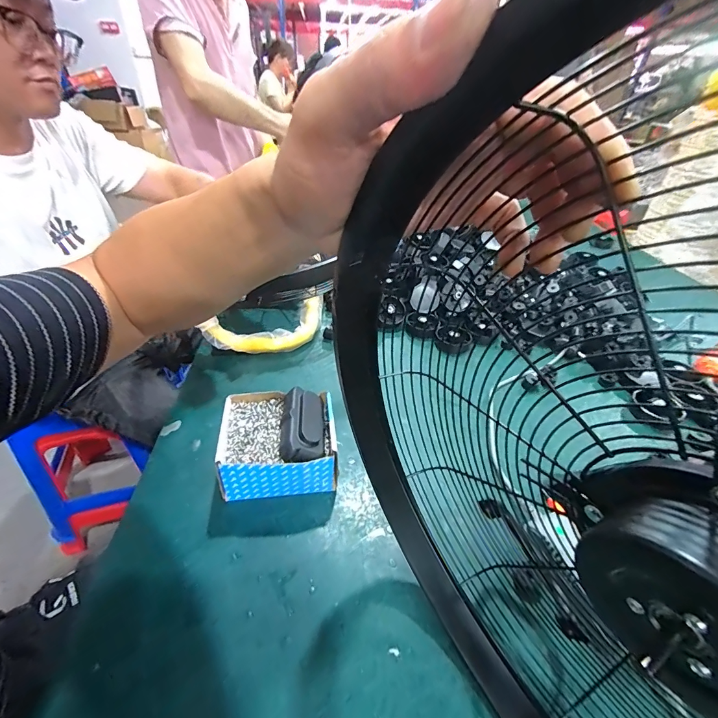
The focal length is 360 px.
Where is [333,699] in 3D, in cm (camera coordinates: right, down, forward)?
(-2.1, 27.7, 29.5)

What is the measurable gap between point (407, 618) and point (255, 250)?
353 mm

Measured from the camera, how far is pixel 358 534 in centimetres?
40.5

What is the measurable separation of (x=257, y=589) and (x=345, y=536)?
0.333 ft

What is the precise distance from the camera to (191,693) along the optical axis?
11.68 inches

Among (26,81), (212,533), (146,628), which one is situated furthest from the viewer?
(26,81)

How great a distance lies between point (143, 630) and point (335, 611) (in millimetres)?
171

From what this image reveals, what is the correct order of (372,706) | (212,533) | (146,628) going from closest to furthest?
(372,706)
(146,628)
(212,533)

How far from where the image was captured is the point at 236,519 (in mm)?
409

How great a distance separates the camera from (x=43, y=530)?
1169 mm

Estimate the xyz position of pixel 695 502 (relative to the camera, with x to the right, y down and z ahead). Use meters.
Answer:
(0.145, 0.062, 0.156)

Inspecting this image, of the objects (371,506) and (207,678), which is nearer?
(207,678)

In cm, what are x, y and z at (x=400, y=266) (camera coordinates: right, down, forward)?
(2.6, -5.8, 22.4)

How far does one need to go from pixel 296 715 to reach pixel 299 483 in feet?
0.631

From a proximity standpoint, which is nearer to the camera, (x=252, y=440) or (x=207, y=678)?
(x=207, y=678)

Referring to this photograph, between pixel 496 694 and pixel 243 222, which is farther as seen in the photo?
pixel 496 694

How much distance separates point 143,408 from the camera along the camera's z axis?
2.432 ft

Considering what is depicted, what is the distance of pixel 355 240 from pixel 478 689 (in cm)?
37.8

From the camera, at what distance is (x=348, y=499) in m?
0.435

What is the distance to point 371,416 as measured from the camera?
33.7 centimetres

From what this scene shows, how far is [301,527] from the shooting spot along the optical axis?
1.338 ft

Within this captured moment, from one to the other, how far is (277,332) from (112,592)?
40.9 cm

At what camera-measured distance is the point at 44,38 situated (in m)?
0.511
